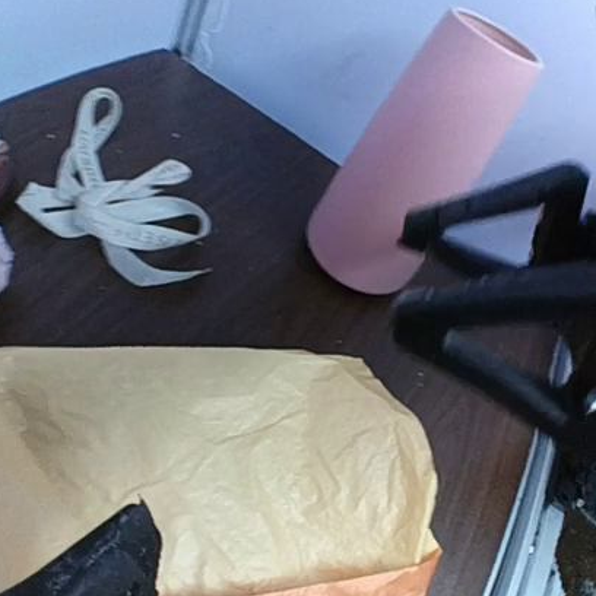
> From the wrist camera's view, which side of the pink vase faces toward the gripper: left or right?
left
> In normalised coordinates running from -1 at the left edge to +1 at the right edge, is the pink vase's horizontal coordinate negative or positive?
positive
